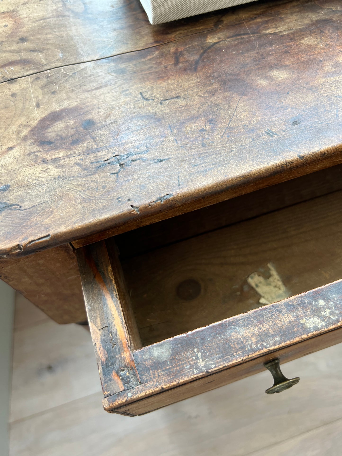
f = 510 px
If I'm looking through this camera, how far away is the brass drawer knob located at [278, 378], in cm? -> The brass drawer knob located at [278, 378] sits about 45.1cm away.
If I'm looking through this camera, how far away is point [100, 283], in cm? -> Point [100, 283] sits about 43.0cm away.
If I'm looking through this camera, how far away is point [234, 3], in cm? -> Point [234, 3] sits about 51.9cm away.
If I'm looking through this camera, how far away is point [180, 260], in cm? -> Point [180, 260] sits about 58.2cm away.
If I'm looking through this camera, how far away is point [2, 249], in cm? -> Point [2, 249] sits about 40.2cm away.
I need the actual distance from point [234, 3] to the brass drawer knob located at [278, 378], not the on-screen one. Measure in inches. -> approx 14.6in
